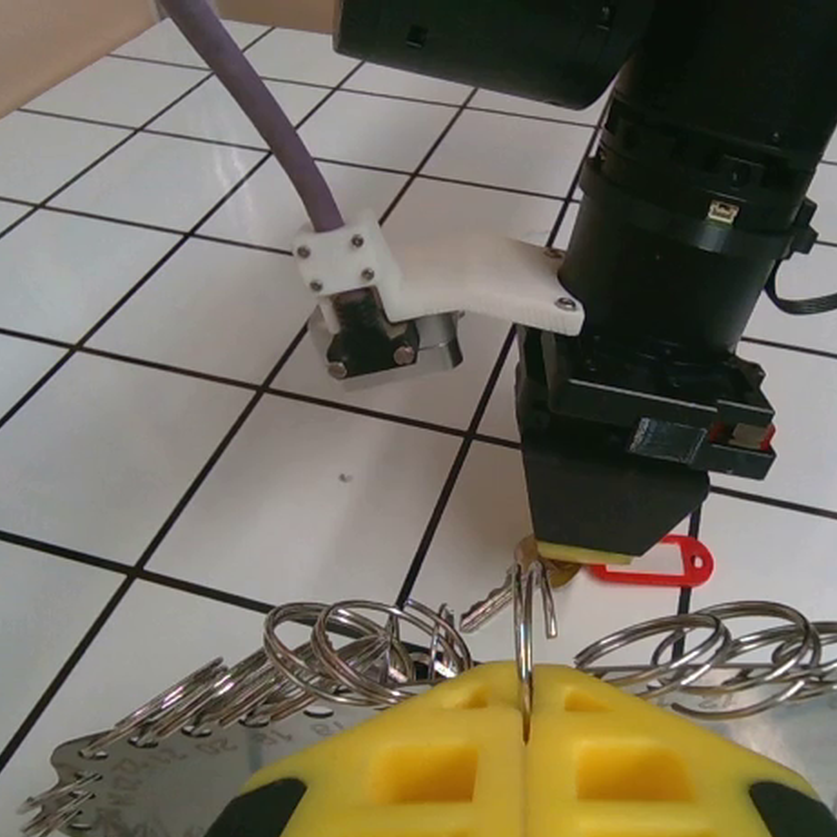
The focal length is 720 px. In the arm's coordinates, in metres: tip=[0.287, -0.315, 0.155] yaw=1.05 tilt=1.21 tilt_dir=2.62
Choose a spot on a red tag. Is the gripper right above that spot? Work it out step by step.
Red tag: pixel (696, 558)
Going straight down, the gripper lands: below the image
Error right in the image ≈ 0.068 m
Error up in the image ≈ 0.116 m
Image right, in the arm's axes = (cos(yaw), sin(yaw)) = (cos(1.05), sin(1.05)) = (0.498, 0.867)
Image up, in the arm's axes = (-sin(yaw), cos(yaw)) = (-0.867, 0.498)
Move = error right × image right + error up × image up = 0.068 × (0.498, 0.867) + 0.116 × (-0.867, 0.498) = (-0.067, 0.117) m
Target = tip + move = (0.287, -0.315) + (-0.067, 0.117) = (0.220, -0.198) m
Distance to move = √((-0.067)² + 0.117²) = 0.135 m
Lined up (within 0.02 m)? 0.135 ≥ 0.02, so no
